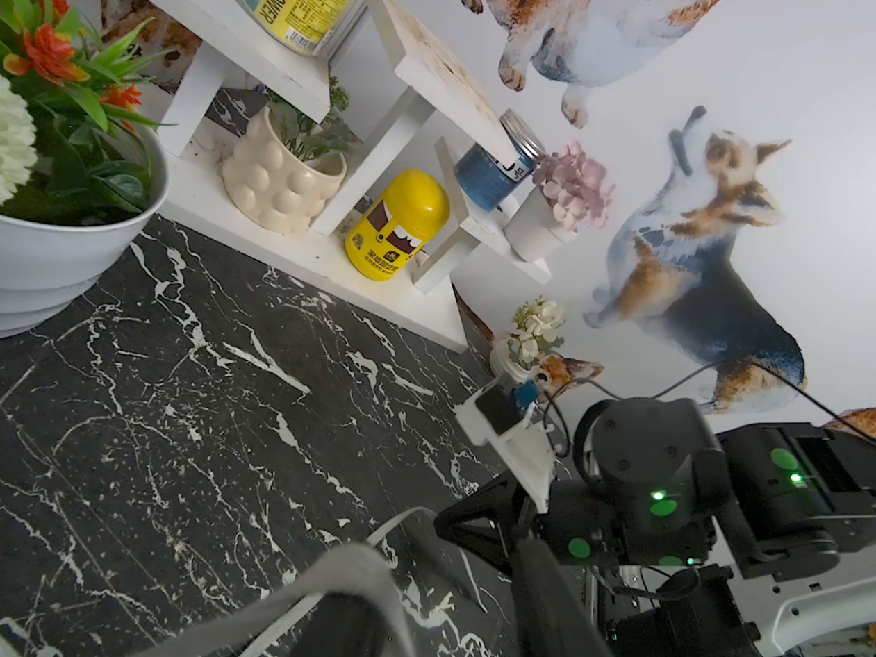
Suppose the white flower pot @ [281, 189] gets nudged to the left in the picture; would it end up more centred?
No.
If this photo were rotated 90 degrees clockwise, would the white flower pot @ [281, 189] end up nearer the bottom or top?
Top.
